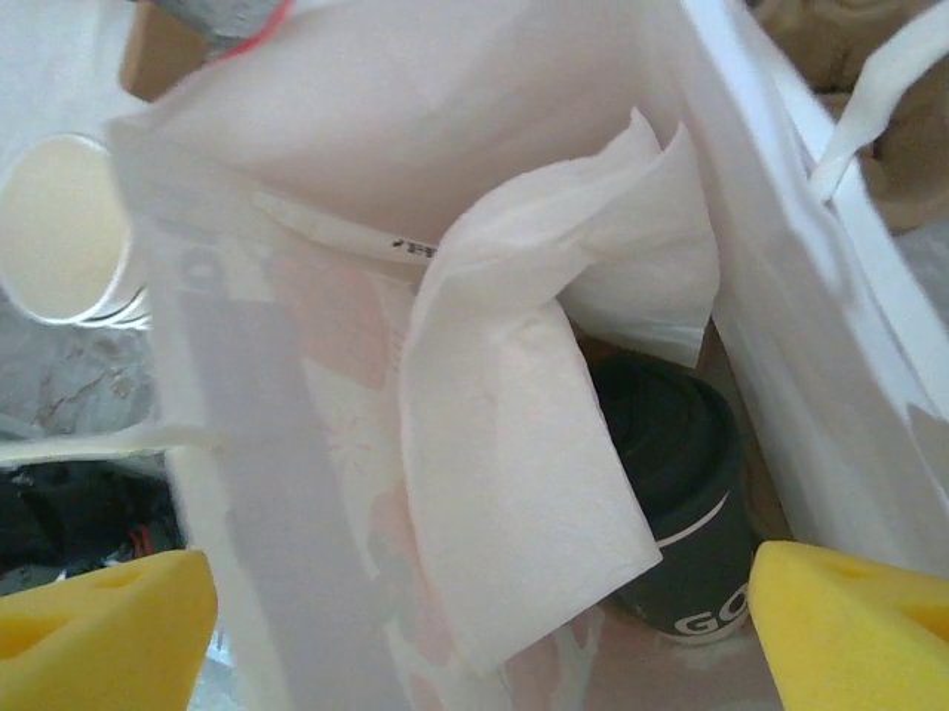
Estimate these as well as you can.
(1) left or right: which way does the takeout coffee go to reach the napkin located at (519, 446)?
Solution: left
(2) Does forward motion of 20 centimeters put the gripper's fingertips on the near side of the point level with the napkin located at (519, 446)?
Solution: nope
